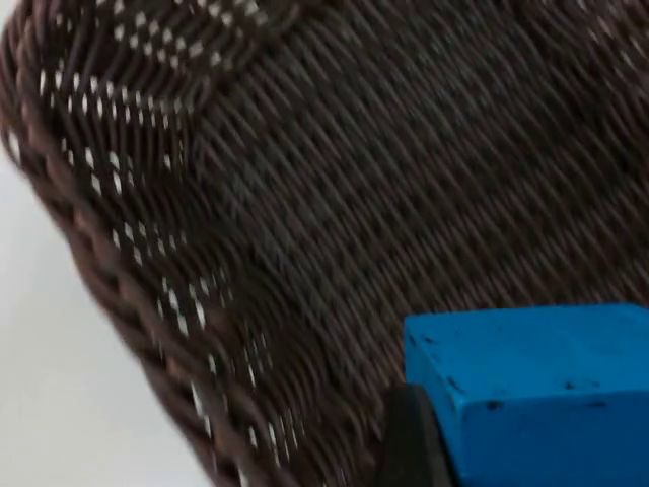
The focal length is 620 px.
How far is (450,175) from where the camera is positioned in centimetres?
21.6

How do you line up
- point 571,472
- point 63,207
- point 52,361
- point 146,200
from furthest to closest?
point 52,361 > point 146,200 > point 63,207 > point 571,472

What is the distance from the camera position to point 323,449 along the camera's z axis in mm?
196

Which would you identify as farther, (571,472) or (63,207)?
(63,207)

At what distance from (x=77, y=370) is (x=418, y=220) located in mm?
142

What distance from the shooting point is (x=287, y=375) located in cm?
20.0

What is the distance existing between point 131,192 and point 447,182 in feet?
0.347

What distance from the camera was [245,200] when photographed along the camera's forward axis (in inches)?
8.66

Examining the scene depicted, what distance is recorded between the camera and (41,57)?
0.177 meters

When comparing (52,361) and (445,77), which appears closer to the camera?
(445,77)

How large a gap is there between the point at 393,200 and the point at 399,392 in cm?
11.4

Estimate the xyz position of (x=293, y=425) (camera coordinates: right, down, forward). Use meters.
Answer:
(-0.009, 0.051, 0.191)

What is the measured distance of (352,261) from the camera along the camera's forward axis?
21.8cm

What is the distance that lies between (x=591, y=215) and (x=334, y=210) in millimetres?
88

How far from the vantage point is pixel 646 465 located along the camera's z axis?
8.7cm

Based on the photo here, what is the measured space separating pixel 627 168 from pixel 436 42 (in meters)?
0.078

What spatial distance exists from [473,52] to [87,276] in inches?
5.76

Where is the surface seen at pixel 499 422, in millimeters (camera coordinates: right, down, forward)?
(24, 22, 86)

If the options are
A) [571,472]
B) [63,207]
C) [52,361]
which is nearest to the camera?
[571,472]

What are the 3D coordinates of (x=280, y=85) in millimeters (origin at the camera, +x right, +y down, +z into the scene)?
(-15, -62, 219)

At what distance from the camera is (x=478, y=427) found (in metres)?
0.086

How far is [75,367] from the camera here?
24.0 cm

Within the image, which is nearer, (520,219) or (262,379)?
(262,379)
